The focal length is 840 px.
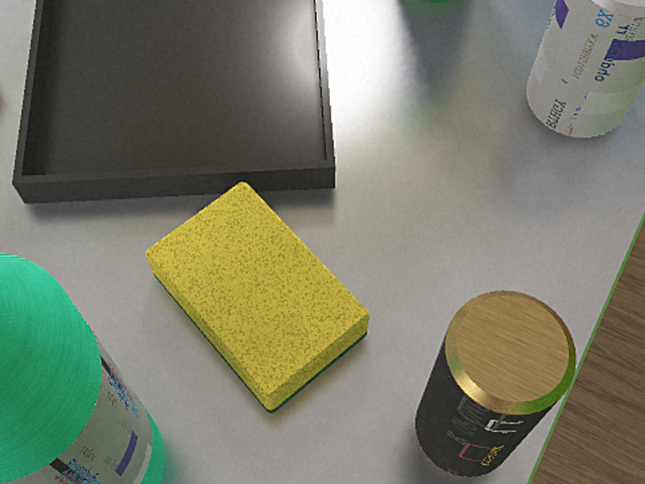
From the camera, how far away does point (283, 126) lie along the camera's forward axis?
21.65 inches

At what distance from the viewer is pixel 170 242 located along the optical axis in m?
0.481

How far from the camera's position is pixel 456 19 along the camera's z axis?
59.3 centimetres

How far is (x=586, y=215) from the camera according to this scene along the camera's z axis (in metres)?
0.524

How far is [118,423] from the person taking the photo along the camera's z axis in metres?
0.353

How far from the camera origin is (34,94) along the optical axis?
0.539 meters

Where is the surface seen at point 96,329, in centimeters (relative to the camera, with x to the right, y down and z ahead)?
(-13.2, 5.1, 49.1)

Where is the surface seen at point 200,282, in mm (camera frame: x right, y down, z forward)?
(-68, 23, 470)

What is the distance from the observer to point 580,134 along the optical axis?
0.541m

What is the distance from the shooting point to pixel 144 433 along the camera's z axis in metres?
0.405

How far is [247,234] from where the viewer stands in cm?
48.4

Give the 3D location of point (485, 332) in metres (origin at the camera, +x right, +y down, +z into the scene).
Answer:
(0.067, 0.037, 0.349)
